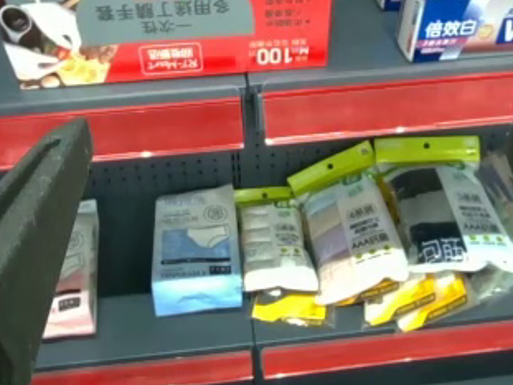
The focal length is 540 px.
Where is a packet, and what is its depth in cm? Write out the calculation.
Pixel: (360, 255)
Edge pixels: (324, 161), (364, 290)
Size in pixels = √((364 - 324)² + (290 - 161)²) = 135 px
Actual size ≈ 20.8 cm
Depth = focal length · actual size / size in pixels = 540 · 20.8 / 135 = 83.2 cm
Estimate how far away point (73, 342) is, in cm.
71.8
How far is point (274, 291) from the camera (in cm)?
78.0
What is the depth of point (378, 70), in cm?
43.0
